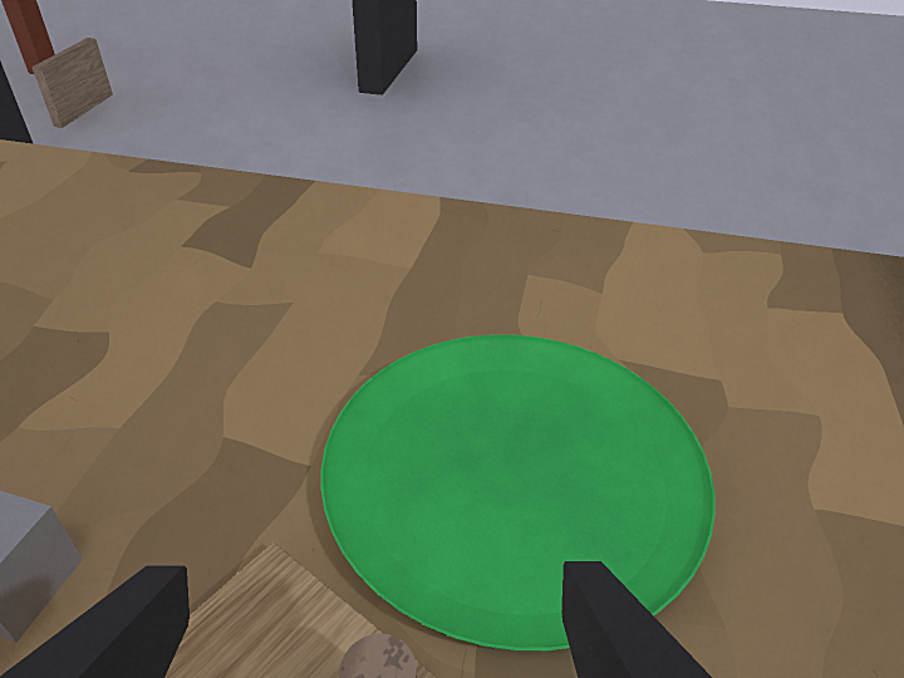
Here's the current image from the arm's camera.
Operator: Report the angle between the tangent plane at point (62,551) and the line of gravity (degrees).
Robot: roughly 0 deg
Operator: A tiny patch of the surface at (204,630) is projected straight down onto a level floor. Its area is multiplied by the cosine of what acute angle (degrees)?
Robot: roughly 0 deg
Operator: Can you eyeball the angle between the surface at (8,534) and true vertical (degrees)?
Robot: roughly 90 deg
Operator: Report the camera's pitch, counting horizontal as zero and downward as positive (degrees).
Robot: roughly 41 deg
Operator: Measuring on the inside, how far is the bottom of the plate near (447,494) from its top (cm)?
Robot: roughly 1 cm
